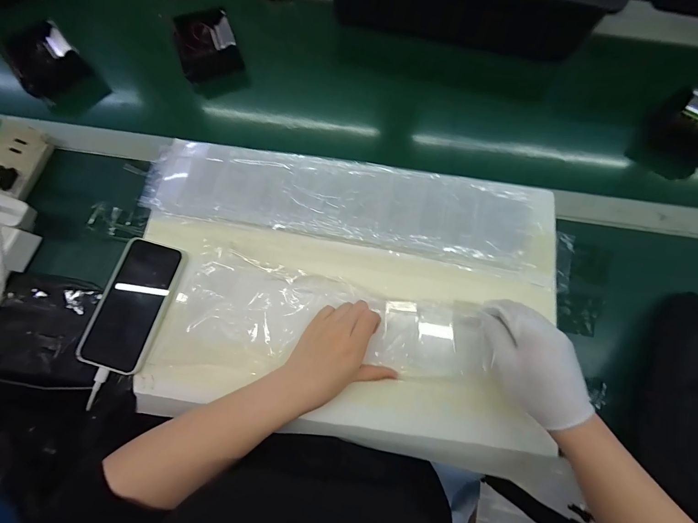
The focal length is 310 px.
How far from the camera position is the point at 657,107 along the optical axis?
17.23 inches

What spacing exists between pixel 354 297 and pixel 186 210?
244 millimetres

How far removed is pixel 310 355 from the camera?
0.34 m

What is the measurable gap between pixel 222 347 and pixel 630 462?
1.378 feet

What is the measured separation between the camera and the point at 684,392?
0.33 m

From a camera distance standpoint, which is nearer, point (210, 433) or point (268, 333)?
point (210, 433)

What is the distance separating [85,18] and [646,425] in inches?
40.68

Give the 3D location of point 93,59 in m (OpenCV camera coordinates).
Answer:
(-0.483, -0.383, 0.580)

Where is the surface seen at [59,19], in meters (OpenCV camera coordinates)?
(-0.495, -0.415, 0.525)

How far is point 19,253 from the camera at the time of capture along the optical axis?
37.8 cm

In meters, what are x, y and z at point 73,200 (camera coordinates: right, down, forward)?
(-0.371, -0.082, 0.413)

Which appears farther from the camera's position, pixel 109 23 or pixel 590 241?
pixel 109 23

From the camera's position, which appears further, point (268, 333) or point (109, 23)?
point (109, 23)

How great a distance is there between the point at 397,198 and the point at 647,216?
13.67 inches

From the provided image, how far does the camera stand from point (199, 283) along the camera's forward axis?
0.36 m

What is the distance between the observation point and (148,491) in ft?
0.88

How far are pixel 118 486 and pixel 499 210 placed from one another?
49.3 cm

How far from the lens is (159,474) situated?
0.917 ft

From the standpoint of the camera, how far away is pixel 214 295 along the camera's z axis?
0.37 m

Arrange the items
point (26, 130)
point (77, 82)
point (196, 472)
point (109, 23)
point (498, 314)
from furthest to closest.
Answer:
point (109, 23), point (77, 82), point (26, 130), point (498, 314), point (196, 472)

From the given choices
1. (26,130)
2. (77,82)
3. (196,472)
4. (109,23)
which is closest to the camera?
(196,472)

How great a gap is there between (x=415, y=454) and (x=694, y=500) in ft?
0.83

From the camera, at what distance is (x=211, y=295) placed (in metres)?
0.37
